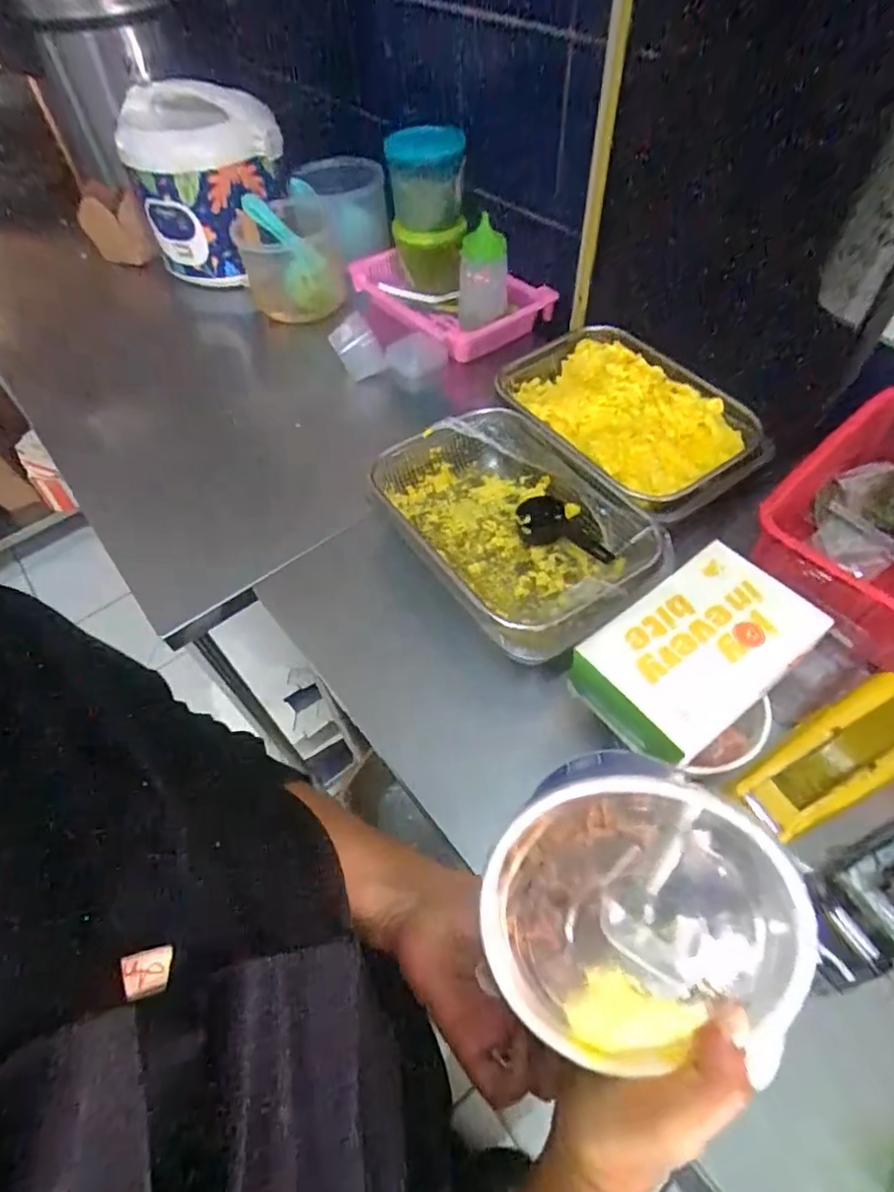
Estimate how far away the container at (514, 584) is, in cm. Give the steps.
Opposite edges: (425, 430), (604, 624)
Real span ≈ 29.2 cm
Span in the image = sqrt((604 - 425)^2 + (624 - 430)^2) = 264 px
Focal length ≈ 590 px
Distance = focal length * real span / span in the image = 590 * 29.2 / 264 = 65.3 cm
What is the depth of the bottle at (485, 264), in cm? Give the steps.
Opposite edges: (483, 212), (483, 327)
Real span ≈ 17.1 cm
Span in the image = 327 - 212 = 115 px
Distance = focal length * real span / span in the image = 590 * 17.1 / 115 = 87.7 cm
